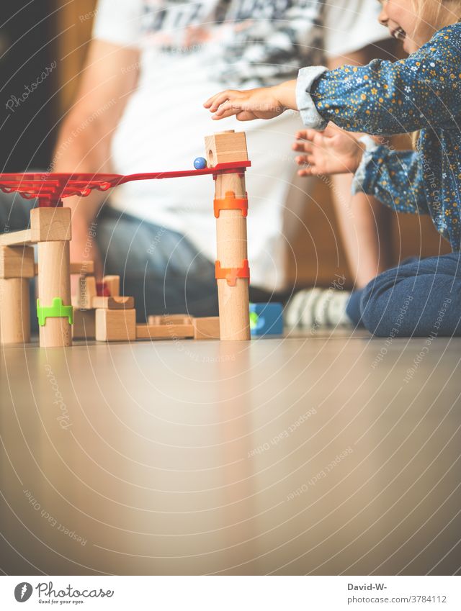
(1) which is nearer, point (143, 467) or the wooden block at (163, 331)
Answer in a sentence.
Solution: That would be point (143, 467).
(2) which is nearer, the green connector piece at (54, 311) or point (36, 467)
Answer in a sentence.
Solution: That would be point (36, 467).
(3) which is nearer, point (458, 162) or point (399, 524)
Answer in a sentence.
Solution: That would be point (399, 524).
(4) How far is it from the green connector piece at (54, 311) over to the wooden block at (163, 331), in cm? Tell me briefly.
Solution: Roughly 22.3 cm.
